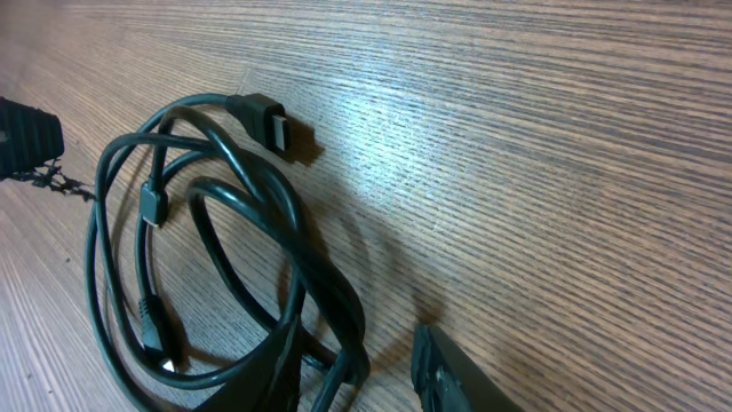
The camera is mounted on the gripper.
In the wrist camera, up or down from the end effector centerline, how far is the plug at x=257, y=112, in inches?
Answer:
1.6 inches up
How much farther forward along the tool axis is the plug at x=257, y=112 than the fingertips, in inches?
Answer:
3.6 inches
